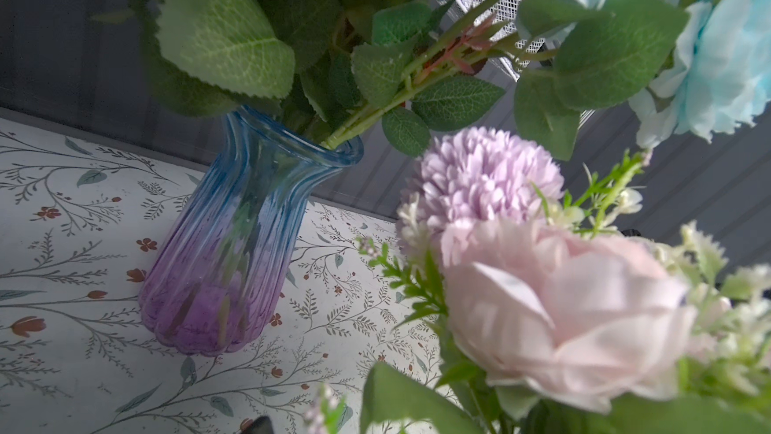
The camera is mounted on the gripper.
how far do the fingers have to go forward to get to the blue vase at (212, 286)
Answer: Approx. 142mm
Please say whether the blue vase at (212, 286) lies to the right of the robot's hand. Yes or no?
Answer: No
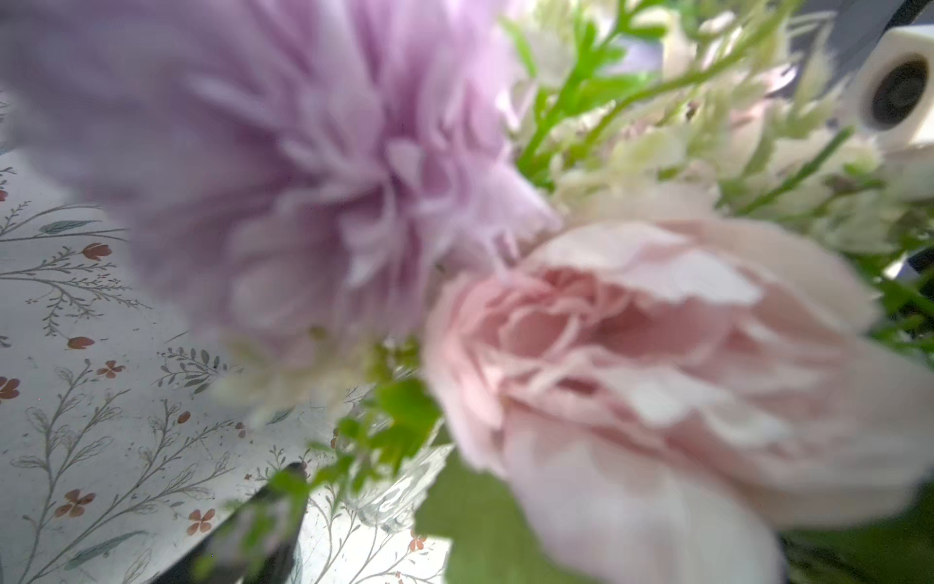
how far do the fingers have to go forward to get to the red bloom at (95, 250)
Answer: Approx. 184mm
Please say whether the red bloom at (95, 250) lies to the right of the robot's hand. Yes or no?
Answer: No
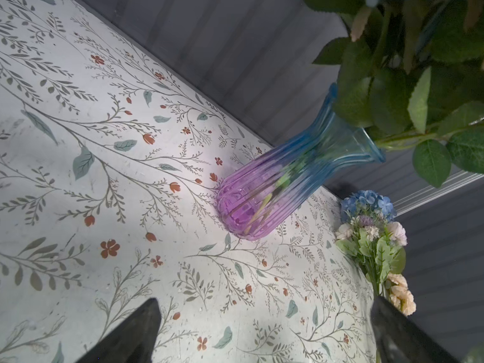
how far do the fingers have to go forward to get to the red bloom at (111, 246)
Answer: Approx. 101mm
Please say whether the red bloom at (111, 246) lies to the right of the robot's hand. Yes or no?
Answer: No
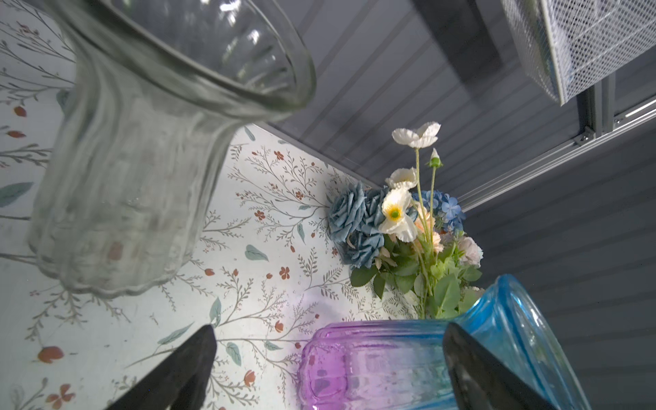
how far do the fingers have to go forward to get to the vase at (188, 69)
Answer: Approx. 7mm
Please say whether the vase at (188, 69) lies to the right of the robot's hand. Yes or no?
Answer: No
